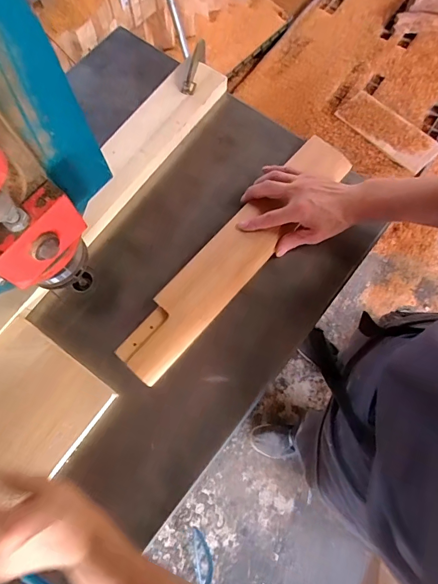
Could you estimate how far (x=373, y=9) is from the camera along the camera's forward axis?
176.9cm

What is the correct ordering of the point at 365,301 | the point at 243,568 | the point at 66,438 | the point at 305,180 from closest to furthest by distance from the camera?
the point at 66,438 < the point at 305,180 < the point at 243,568 < the point at 365,301

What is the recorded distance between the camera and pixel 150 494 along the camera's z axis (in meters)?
0.466

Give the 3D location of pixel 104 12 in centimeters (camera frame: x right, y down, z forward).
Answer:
(-36.8, -89.8, 116.7)

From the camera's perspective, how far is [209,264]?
0.539 metres

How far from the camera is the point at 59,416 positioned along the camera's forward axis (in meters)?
0.477

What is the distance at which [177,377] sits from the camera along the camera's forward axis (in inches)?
20.07

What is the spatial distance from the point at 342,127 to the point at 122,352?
4.643ft

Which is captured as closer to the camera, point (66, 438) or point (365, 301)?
point (66, 438)

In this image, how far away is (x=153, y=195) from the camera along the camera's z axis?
572 millimetres

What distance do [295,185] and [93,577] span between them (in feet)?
1.640

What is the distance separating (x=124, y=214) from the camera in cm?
57.5

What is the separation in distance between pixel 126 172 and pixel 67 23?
2.744ft

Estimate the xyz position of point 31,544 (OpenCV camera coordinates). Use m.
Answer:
(-0.173, 0.233, 0.341)

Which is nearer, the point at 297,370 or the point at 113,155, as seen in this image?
the point at 113,155

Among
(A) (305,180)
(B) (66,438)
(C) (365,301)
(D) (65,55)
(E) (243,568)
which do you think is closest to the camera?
(B) (66,438)

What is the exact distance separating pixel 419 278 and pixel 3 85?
5.374 feet

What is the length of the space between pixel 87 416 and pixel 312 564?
45.35 inches

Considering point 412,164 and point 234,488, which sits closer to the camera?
point 234,488

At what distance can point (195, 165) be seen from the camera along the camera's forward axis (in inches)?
23.22

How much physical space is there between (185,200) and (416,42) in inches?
70.38

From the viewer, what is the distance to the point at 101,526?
0.376 m

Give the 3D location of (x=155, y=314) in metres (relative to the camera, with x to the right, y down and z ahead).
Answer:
(-0.088, 0.032, 0.516)
